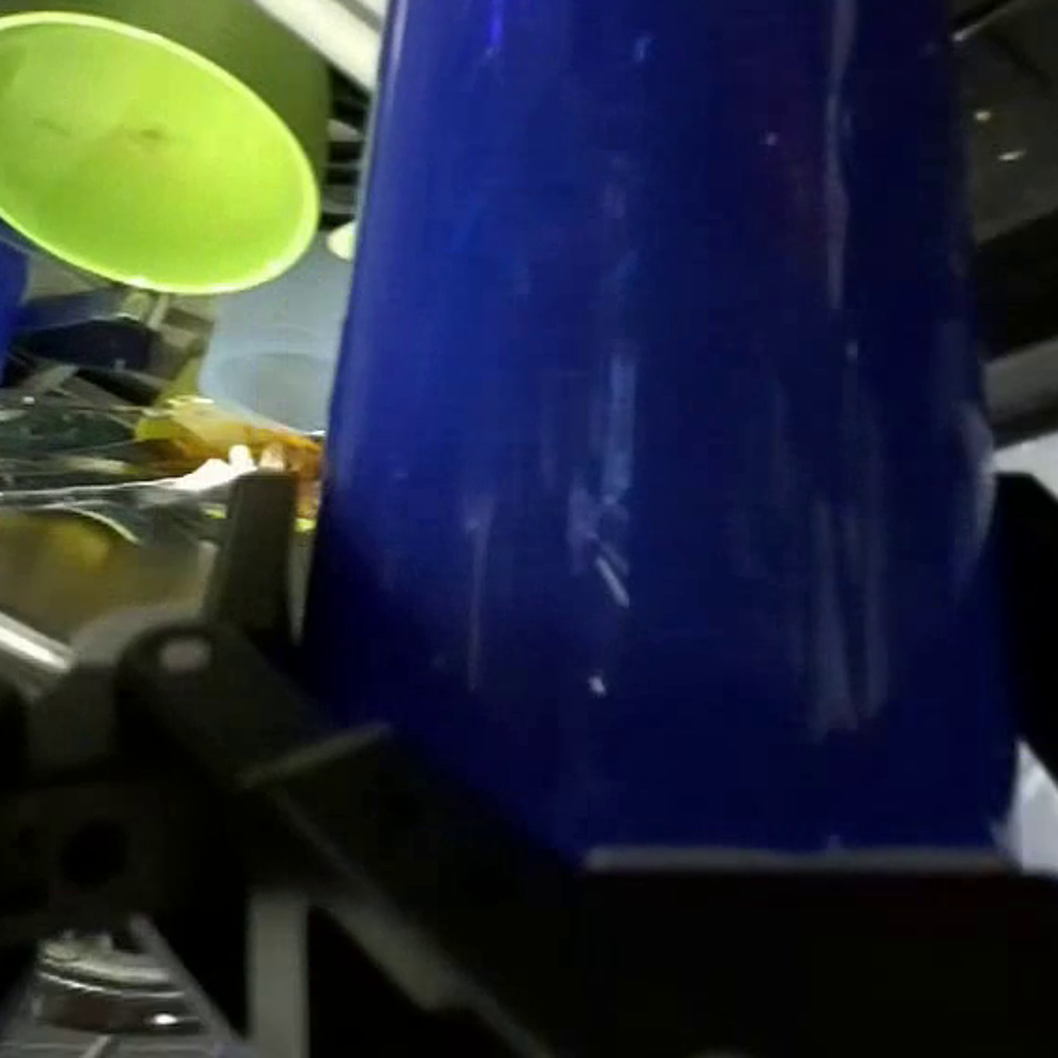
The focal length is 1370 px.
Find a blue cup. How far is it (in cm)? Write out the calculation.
Position in the image: (661, 176)
Edge pixels: (343, 336), (966, 320)
Span in pixels = sqrt((966 - 343)^2 + (336 - 320)^2) = 623 px
True span: about 6.4 cm
Distance from the camera = focal length * true span / span in pixels = 1370 * 6.4 / 623 = 14.1 cm
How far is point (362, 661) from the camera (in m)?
0.131
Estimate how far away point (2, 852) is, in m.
0.099
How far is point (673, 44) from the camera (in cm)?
13.7
